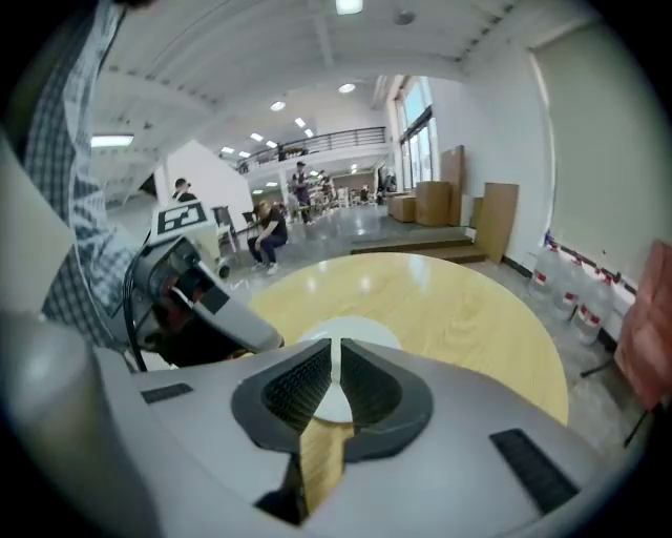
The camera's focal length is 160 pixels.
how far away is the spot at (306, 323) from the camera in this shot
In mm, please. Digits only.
253
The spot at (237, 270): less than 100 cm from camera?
No
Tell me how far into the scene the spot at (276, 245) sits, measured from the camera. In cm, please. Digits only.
231
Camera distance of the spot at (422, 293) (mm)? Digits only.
284
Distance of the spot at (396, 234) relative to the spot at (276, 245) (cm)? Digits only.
176
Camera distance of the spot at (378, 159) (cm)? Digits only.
447
